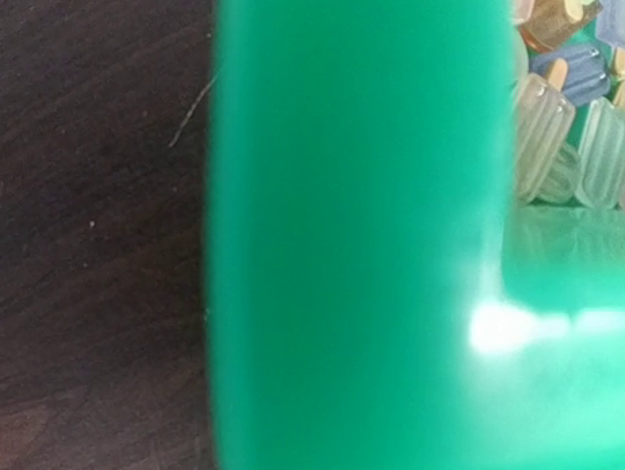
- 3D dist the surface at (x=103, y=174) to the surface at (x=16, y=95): 4.8cm
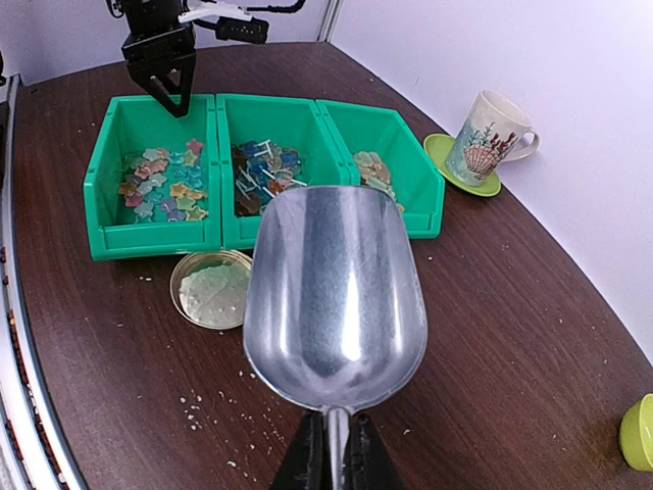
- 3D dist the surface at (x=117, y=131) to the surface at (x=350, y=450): 38.0cm
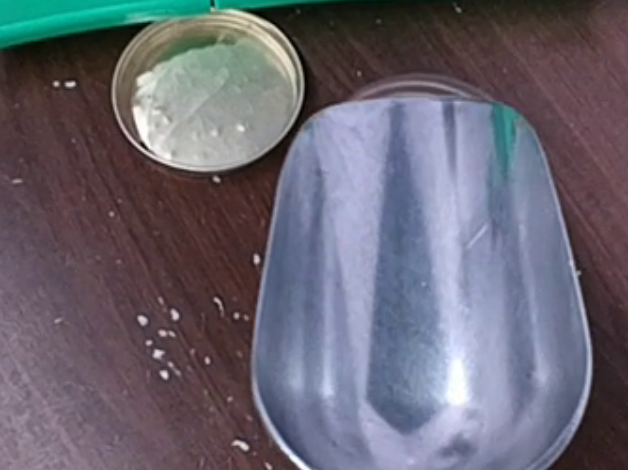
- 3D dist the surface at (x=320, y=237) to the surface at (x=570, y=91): 23.7cm
